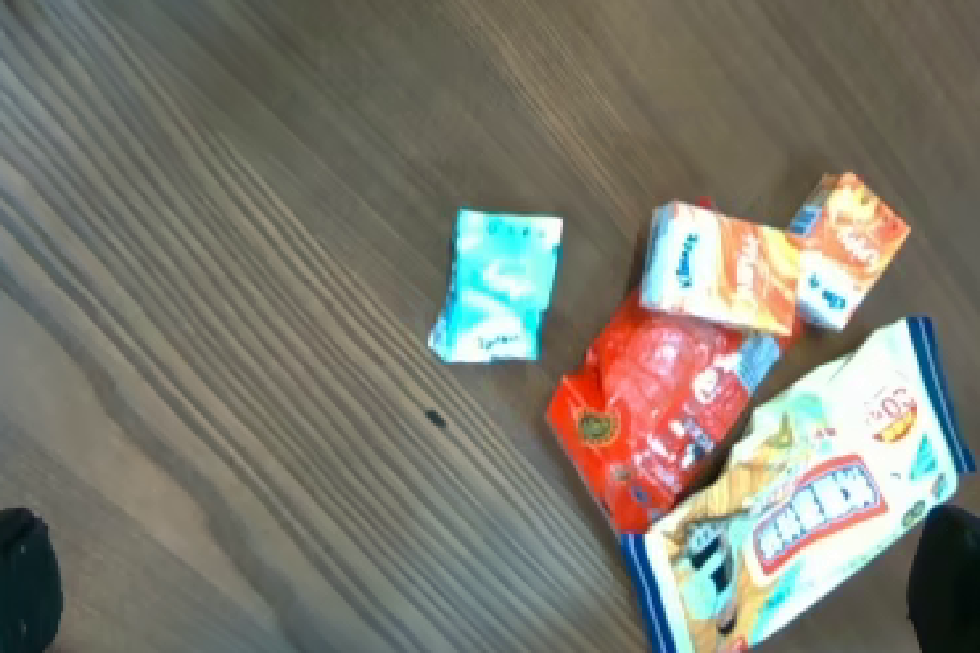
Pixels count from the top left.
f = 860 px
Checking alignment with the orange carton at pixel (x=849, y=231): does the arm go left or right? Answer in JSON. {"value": "right"}
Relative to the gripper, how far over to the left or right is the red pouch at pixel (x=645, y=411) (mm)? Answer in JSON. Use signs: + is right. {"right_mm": 81}
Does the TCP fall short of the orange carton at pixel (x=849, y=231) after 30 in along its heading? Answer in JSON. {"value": false}
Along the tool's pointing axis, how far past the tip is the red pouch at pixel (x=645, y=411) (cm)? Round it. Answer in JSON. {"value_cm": 28}
